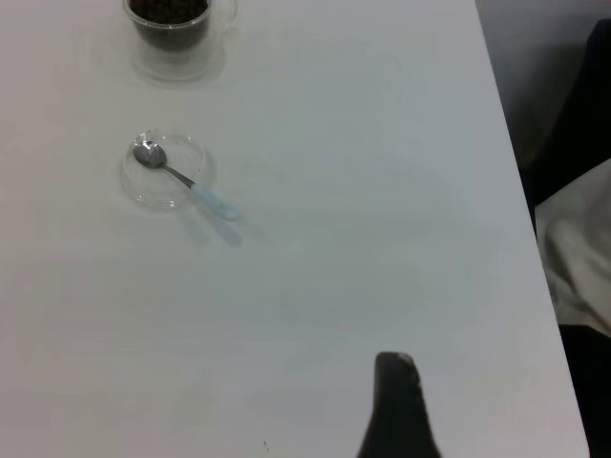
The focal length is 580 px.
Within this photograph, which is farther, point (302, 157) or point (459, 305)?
point (302, 157)

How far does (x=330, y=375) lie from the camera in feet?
1.54

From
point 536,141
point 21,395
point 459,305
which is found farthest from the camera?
point 536,141

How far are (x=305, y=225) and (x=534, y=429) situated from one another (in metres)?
0.25

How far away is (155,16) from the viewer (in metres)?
0.56

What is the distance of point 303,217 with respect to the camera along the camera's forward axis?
21.42 inches

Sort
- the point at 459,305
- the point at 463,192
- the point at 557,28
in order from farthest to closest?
the point at 557,28
the point at 463,192
the point at 459,305

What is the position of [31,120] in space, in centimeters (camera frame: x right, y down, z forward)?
(-26.6, -11.3, 58.0)

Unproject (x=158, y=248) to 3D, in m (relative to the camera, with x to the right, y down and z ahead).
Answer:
(-0.126, 0.013, 0.517)

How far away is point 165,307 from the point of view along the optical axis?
0.49 m

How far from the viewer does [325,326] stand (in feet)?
1.61

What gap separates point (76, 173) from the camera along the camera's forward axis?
1.810ft

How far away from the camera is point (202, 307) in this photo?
492 millimetres

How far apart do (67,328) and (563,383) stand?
0.41 meters

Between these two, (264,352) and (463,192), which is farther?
(463,192)

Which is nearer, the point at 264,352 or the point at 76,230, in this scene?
the point at 264,352

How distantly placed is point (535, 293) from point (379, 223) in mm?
150

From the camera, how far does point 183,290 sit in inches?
19.62

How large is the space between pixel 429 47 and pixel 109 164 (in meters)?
0.38

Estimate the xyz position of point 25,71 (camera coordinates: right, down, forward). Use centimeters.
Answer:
(-28.7, -17.1, 61.3)

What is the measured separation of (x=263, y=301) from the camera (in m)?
0.50

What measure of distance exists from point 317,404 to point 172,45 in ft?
1.21

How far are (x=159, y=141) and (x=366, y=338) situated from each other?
27.9 centimetres
